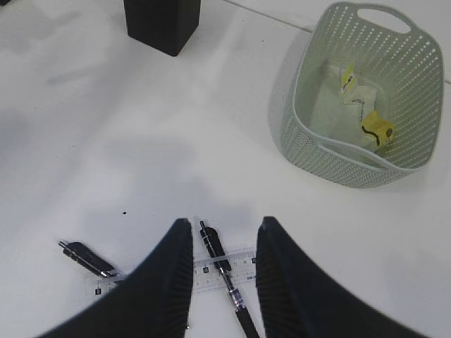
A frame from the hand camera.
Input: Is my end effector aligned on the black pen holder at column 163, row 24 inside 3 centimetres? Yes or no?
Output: No
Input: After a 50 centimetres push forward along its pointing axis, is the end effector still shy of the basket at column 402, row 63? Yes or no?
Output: No
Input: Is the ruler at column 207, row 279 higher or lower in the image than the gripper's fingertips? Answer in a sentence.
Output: The ruler at column 207, row 279 is lower in the image.
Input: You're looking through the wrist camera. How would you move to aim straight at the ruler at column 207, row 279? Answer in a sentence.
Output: For the TCP to aim directly at the ruler at column 207, row 279, the required in-plane correction is 1.3 centimetres to the left and 17.7 centimetres down.
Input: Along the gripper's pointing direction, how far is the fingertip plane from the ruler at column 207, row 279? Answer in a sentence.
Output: The ruler at column 207, row 279 lies ahead of the gripper tips, along the gripper axis, by 15.8 centimetres.
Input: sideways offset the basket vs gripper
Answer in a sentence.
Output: Centering the tool tip on the basket calls for a sideways translation of 24.3 centimetres to the right.
